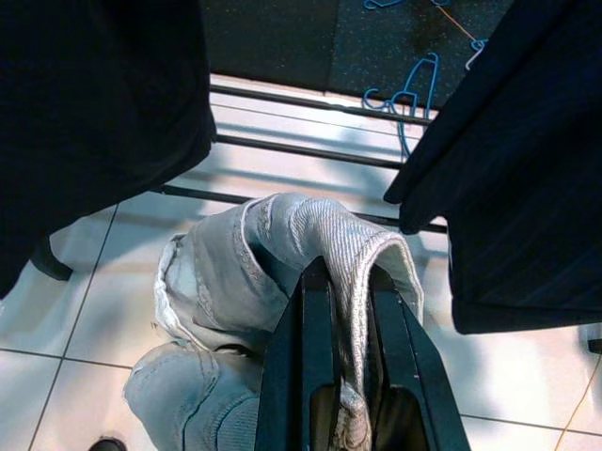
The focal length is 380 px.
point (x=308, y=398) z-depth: 0.06 metres
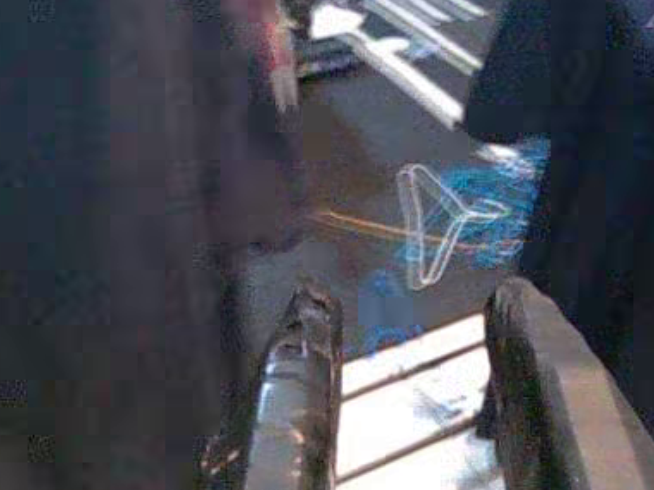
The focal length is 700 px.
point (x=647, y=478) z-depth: 0.07 metres
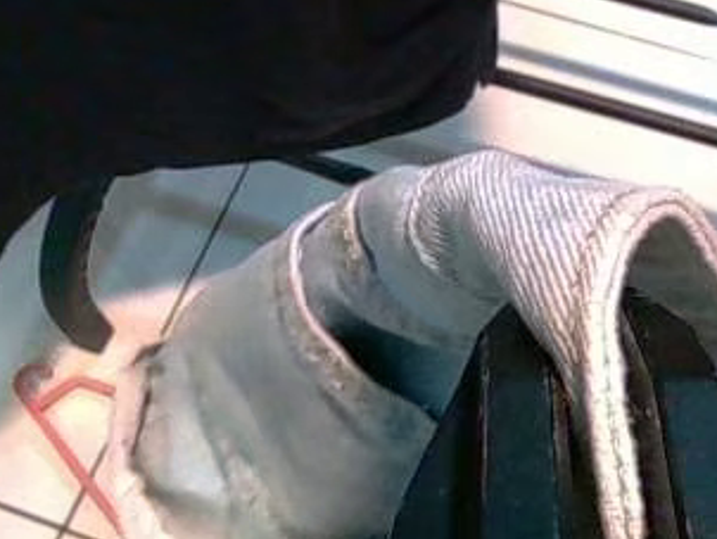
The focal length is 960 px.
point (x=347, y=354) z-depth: 0.14 metres
